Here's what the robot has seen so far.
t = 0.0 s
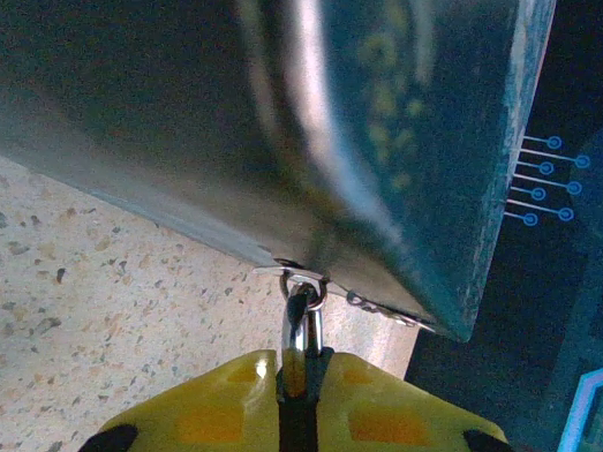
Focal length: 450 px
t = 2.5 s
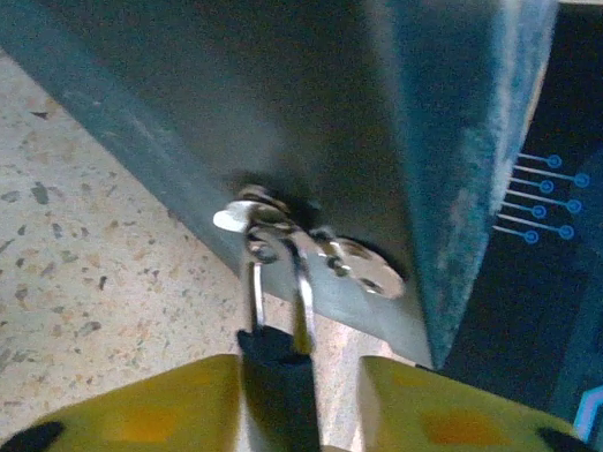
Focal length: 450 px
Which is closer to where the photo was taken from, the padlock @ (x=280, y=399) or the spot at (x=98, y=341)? The padlock @ (x=280, y=399).
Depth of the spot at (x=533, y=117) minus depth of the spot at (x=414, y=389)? About 57.1 cm.
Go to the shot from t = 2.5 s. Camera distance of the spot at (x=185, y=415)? About 6.7 cm.
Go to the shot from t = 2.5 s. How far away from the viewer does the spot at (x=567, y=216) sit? About 61.5 cm.
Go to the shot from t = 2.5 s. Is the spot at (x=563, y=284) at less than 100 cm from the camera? Yes.
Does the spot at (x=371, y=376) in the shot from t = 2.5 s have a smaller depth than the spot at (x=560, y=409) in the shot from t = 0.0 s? Yes.
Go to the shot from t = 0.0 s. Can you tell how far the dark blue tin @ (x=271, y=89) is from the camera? About 4.3 cm.
